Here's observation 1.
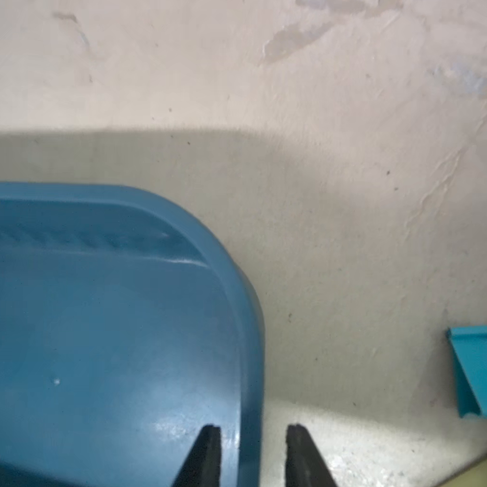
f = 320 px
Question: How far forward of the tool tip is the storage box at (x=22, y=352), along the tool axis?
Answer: 0.074m

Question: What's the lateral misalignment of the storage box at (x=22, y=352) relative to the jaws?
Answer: 0.127m to the left

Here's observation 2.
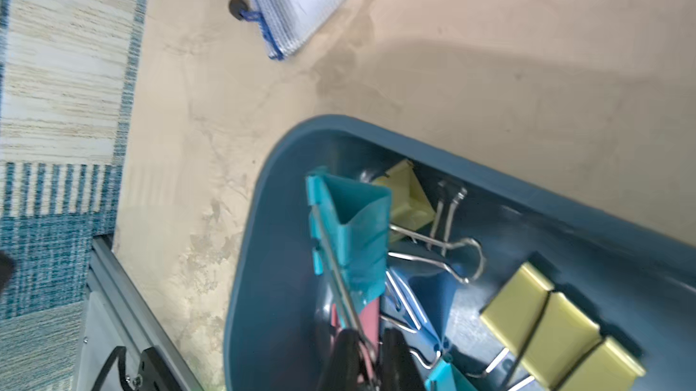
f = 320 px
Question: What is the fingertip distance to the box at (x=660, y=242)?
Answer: 0.077m

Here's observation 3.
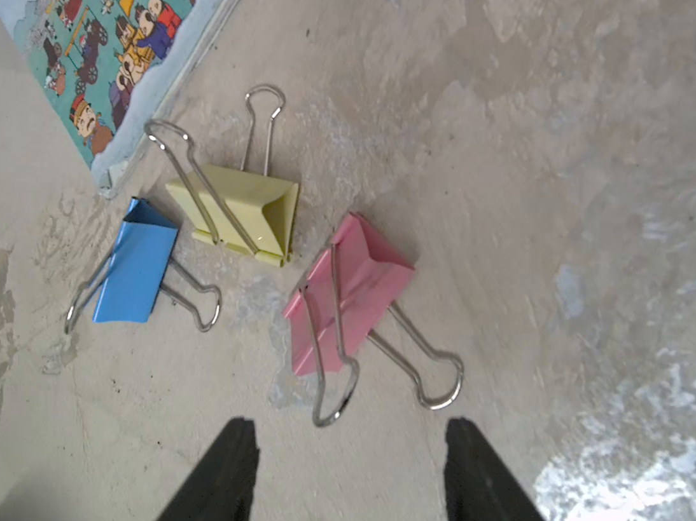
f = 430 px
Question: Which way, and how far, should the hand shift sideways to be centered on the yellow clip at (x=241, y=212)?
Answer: 0.045m to the left

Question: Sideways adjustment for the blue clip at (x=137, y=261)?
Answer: 0.103m to the left

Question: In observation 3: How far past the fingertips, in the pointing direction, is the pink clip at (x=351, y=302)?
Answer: 0.064m

